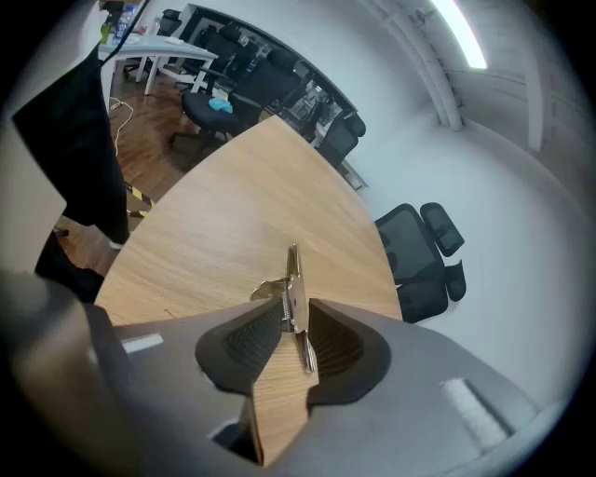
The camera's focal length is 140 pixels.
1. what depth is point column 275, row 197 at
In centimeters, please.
21.7
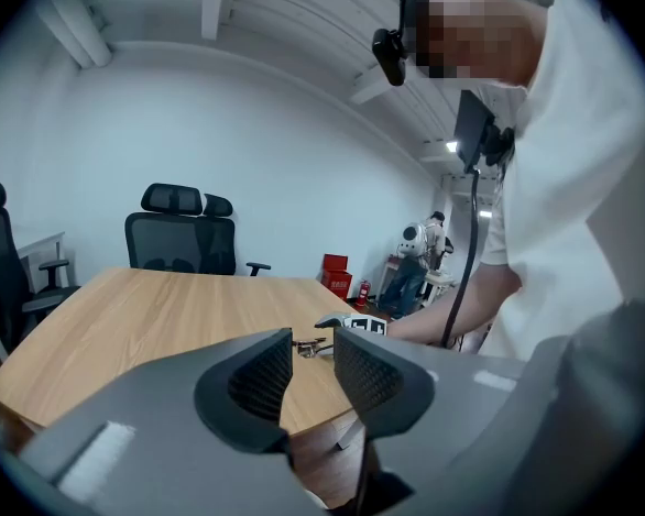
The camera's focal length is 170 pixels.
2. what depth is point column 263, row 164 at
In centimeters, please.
109.9
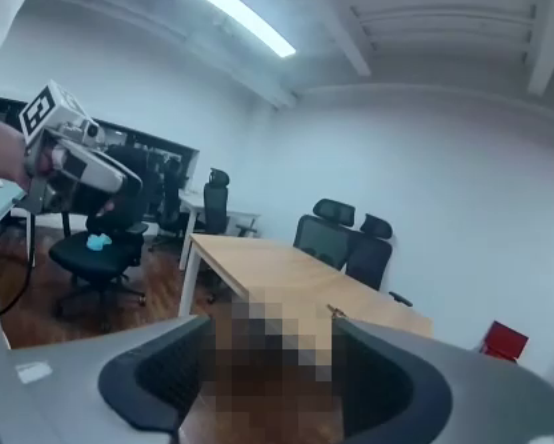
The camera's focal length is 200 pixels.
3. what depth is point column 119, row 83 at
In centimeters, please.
155.1
